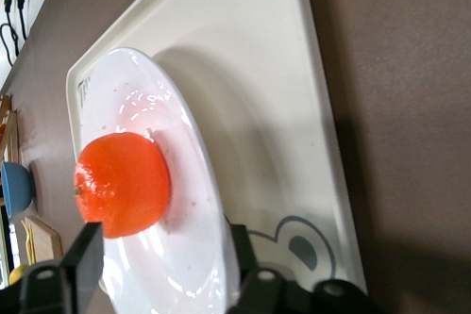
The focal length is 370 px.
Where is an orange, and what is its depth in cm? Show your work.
Pixel: (123, 178)
Edge pixels: (113, 133), (130, 233)
Apparent span = √((130 − 113)² + (233 − 133)²) = 101 px
Real span ≈ 6.9 cm
Distance = focal length × real span / apparent span = 370 × 6.9 / 101 = 25.3 cm
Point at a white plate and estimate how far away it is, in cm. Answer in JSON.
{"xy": [171, 275], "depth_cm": 26.4}
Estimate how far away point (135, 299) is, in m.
0.28
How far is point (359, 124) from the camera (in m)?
0.14
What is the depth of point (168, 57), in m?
0.25
